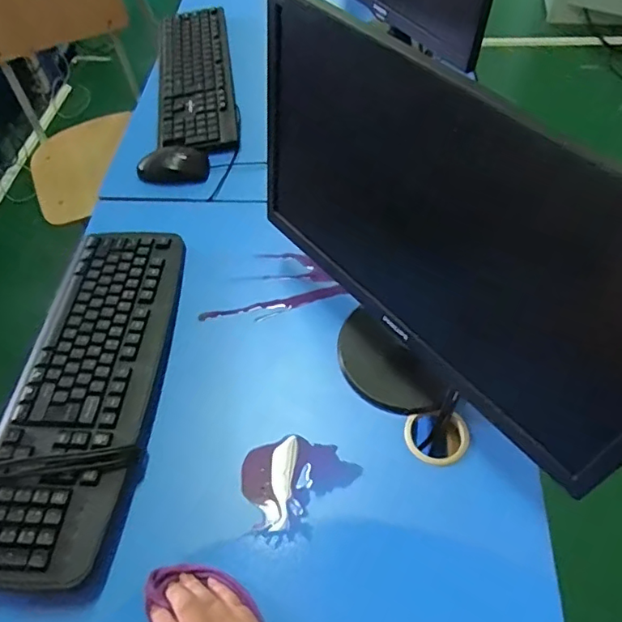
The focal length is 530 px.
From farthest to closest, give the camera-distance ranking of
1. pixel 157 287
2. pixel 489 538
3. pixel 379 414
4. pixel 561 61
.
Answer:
pixel 561 61, pixel 157 287, pixel 379 414, pixel 489 538

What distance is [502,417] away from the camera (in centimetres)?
51.4

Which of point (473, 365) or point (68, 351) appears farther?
point (68, 351)

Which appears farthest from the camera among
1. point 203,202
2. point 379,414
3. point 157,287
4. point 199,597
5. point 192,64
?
point 192,64

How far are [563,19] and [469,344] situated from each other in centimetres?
252.3

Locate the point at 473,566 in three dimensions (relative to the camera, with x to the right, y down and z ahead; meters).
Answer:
(0.161, 0.254, 0.532)

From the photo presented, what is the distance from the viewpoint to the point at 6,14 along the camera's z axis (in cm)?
112.2

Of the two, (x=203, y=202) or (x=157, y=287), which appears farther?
(x=203, y=202)

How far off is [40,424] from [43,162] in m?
0.947

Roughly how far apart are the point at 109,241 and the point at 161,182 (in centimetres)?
15.7

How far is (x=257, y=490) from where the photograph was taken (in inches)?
22.18

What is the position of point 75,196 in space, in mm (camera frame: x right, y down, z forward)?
(-574, -280, 1295)

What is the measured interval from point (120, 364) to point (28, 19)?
976 mm

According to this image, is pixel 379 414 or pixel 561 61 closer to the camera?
pixel 379 414

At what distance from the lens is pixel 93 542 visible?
51.5cm

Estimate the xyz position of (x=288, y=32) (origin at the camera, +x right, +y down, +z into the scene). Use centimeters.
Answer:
(-2.1, -26.0, 49.6)

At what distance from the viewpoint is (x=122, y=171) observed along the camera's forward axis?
2.745ft

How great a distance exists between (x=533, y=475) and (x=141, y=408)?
428 mm

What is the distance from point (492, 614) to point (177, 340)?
0.449 metres

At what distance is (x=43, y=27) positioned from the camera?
1.213 meters

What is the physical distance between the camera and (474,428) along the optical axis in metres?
0.588

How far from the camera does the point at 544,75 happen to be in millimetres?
2374

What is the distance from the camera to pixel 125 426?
1.917ft
